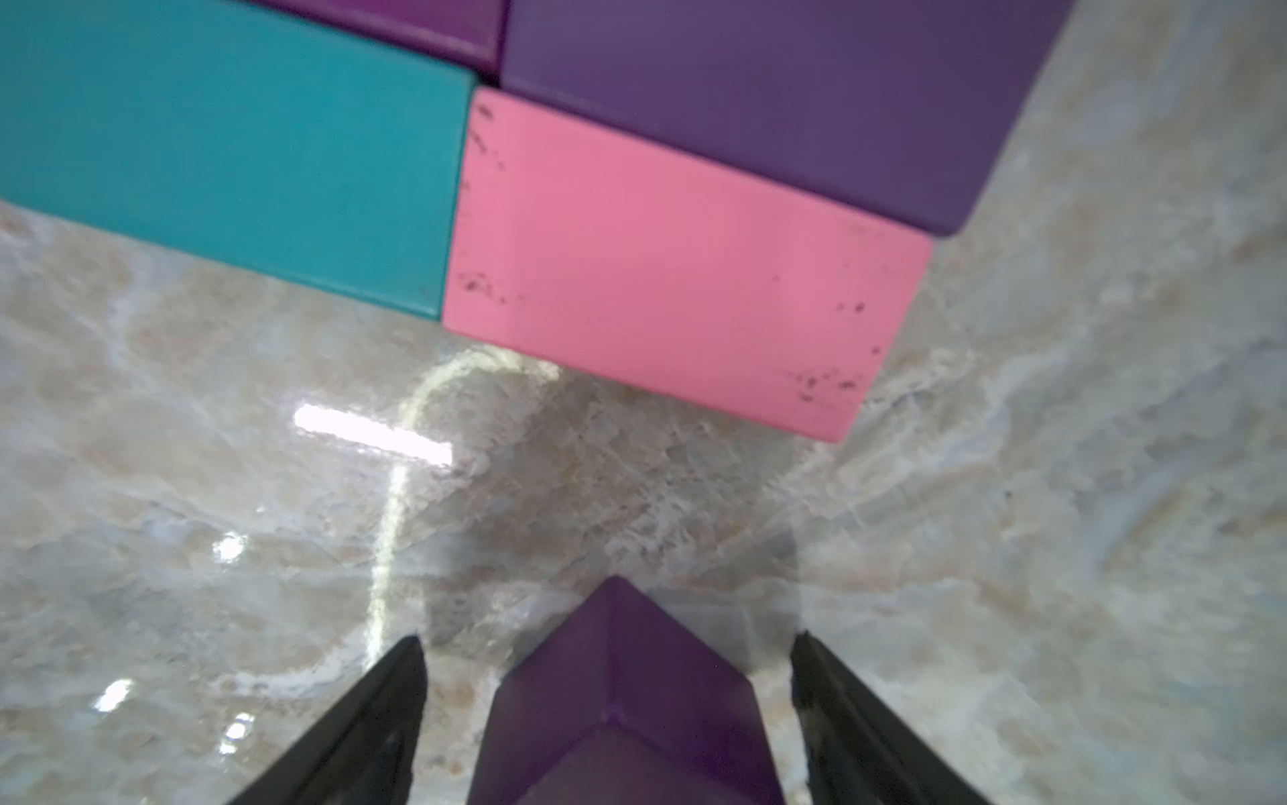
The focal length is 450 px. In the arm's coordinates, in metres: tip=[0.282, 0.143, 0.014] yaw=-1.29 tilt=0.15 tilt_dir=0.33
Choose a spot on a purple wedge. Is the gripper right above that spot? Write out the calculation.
Purple wedge: pixel (621, 703)
Spot straight below the gripper: (618, 660)
Gap right in the image ≈ 0.000 m
Gap up in the image ≈ 0.016 m (measured in the arm's xy plane; from this camera angle, the point appears below the landing spot)
Image right, in the arm's axes = (cos(yaw), sin(yaw)) = (cos(-1.29), sin(-1.29)) = (0.277, -0.961)
Image up, in the arm's axes = (-sin(yaw), cos(yaw)) = (0.961, 0.277)
Move = gap right × image right + gap up × image up = 0.000 × (0.277, -0.961) + 0.016 × (0.961, 0.277) = (0.015, 0.004) m
Goal = tip + move = (0.282, 0.143) + (0.015, 0.004) = (0.297, 0.147) m
Length of the move = √(0.015² + 0.004²) = 0.016 m
Lined up (within 0.02 m)? 0.016 < 0.02, so yes
